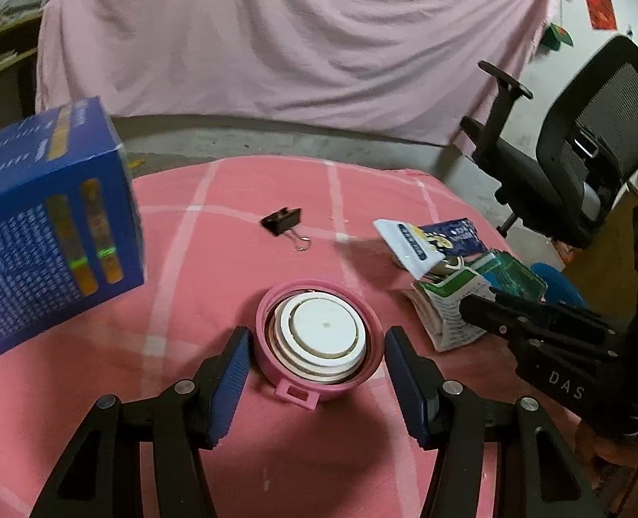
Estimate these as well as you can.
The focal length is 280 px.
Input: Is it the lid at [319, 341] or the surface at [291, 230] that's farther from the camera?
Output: The surface at [291, 230].
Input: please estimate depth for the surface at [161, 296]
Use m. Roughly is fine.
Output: 0.12 m.
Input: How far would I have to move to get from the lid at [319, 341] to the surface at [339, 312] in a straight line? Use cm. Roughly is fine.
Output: 2 cm.
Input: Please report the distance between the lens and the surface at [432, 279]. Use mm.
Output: 169 mm.
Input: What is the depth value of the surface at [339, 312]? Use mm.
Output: 124 mm.
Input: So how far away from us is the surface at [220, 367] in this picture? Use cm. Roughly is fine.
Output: 9 cm.
